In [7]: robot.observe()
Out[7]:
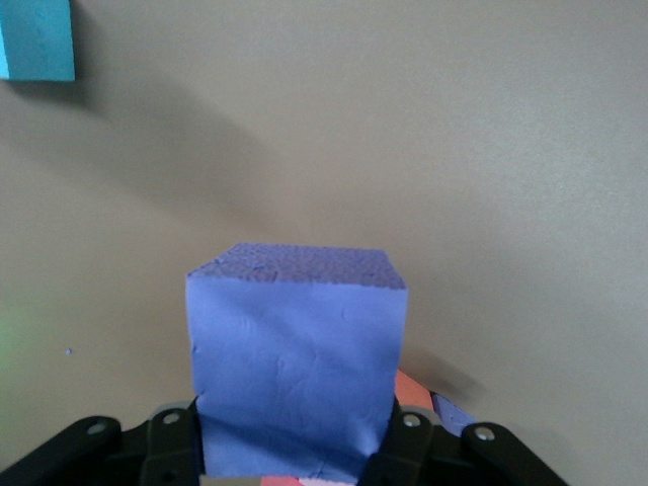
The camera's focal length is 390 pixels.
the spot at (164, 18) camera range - 264 millimetres.
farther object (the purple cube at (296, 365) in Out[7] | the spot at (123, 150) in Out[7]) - The spot at (123, 150) in Out[7].
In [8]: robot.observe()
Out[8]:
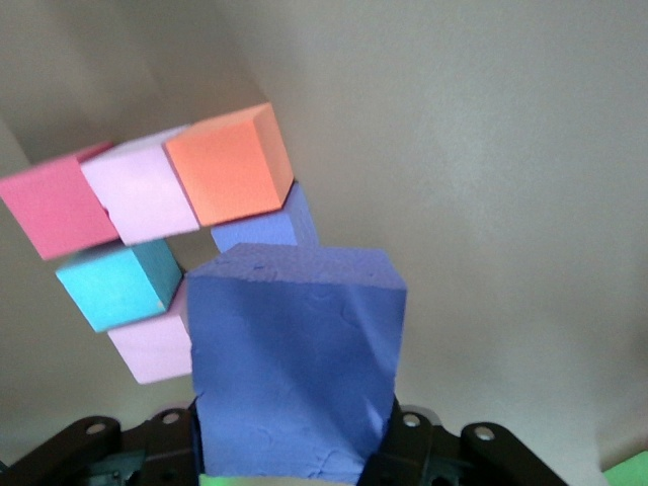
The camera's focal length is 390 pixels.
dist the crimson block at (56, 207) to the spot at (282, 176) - 159 millimetres.
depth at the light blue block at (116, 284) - 300 millimetres.
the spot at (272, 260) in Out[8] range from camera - 129 millimetres.
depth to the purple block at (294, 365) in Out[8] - 108 millimetres.
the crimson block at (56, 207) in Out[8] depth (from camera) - 270 millimetres.
